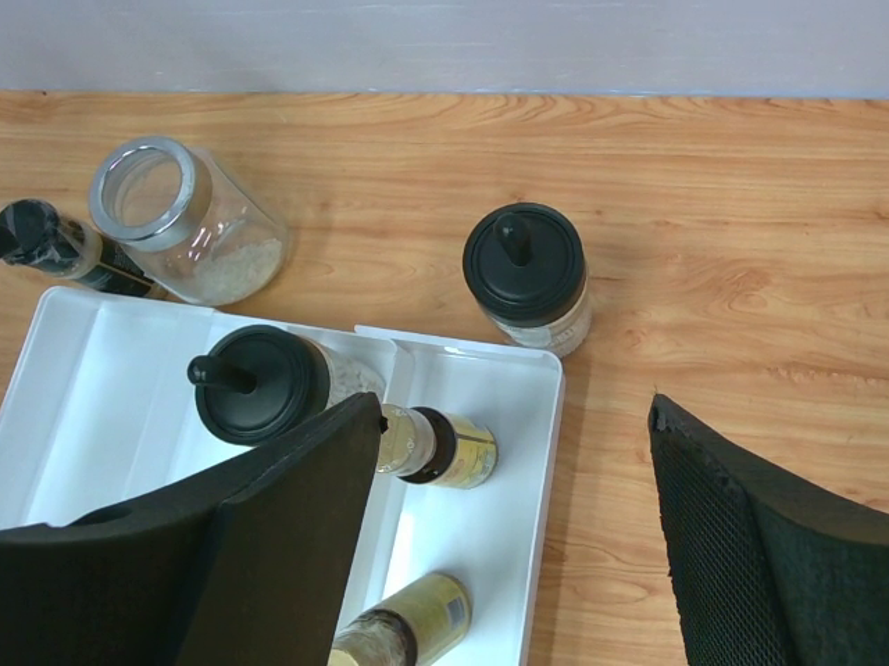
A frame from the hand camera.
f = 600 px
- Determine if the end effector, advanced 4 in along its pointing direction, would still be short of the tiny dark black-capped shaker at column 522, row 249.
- yes
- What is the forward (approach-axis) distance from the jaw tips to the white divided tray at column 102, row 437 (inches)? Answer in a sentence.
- The forward offset of the white divided tray at column 102, row 437 from the gripper's fingertips along the approach axis is 5.2 in.
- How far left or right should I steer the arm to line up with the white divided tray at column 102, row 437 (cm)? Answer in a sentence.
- The arm's lateral step to align the jaws with the white divided tray at column 102, row 437 is 30.1 cm to the left.
